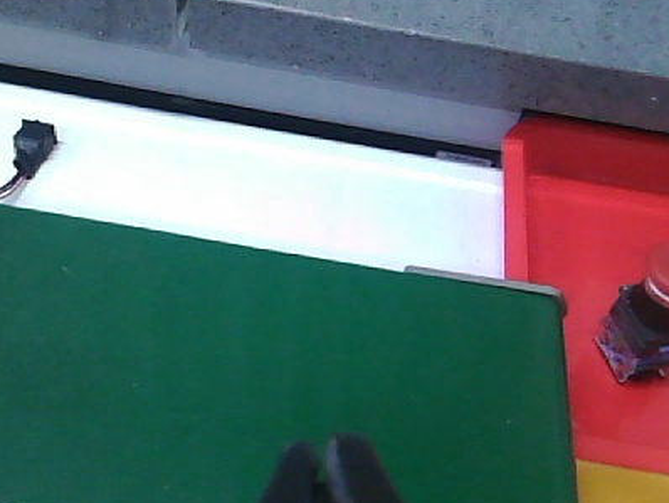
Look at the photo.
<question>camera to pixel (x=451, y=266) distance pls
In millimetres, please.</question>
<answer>485 millimetres</answer>
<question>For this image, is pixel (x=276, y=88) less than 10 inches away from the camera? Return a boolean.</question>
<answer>false</answer>
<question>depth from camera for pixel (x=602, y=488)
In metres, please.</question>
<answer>0.372 metres</answer>
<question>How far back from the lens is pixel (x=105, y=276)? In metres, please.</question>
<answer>0.365 metres</answer>
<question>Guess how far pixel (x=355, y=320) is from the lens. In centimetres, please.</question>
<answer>36.2 centimetres</answer>
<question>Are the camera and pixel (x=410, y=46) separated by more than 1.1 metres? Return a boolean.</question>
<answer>false</answer>
